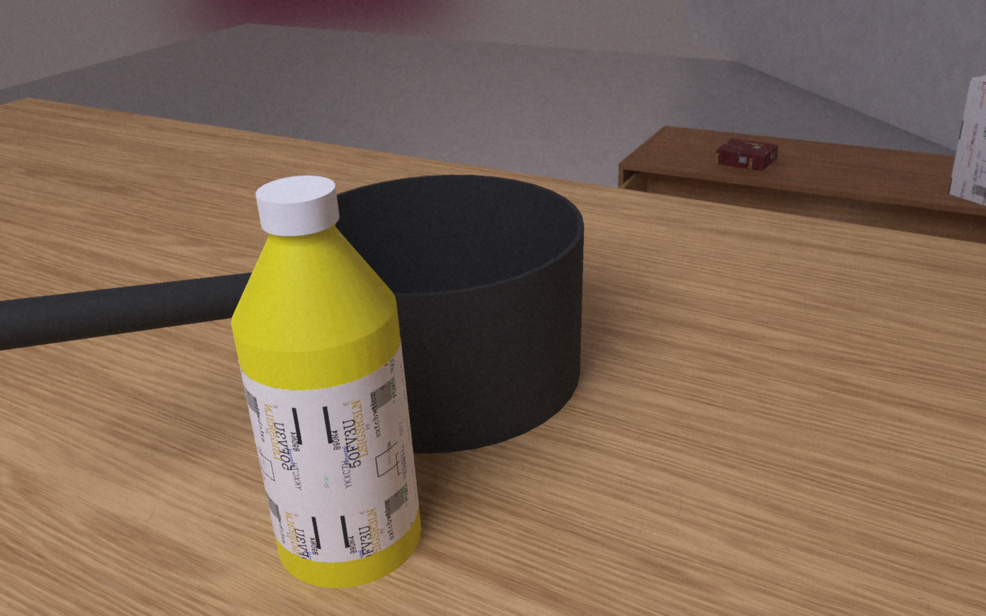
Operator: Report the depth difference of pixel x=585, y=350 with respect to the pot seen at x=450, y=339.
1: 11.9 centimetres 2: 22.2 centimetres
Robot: 1
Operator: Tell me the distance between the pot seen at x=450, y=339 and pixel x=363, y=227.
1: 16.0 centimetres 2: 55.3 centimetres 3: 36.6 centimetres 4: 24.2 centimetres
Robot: 1
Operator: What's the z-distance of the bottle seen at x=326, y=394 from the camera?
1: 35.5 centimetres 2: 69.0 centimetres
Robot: 1
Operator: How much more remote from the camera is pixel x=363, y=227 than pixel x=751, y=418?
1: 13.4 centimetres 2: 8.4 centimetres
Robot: 2
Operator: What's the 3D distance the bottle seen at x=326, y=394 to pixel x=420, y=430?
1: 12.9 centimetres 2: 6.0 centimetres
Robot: 1
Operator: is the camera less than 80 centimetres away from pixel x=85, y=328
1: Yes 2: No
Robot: 1
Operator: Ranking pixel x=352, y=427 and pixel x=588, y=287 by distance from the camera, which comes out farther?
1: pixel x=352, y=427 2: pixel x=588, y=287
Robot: 2
